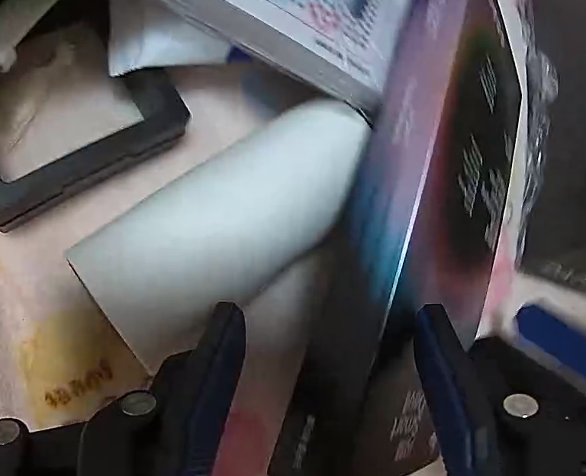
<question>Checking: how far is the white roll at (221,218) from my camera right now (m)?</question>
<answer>It's 0.121 m away.</answer>
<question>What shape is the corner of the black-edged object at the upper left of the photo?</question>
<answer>It is a roughly right-angled corner with a thick black edge.</answer>
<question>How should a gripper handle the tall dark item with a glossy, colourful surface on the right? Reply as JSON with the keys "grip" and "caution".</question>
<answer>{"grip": "close gently on its two opposite sides", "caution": "avoid scratching the glossy printed surface or bumping nearby items"}</answer>
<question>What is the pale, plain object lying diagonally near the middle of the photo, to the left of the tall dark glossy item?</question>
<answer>A white roll or tube</answer>
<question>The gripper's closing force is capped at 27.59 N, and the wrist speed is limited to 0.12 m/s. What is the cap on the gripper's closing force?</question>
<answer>The gripper's closing force is capped at 27.59 N.</answer>
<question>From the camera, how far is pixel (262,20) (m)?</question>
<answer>It's about 0.118 m away.</answer>
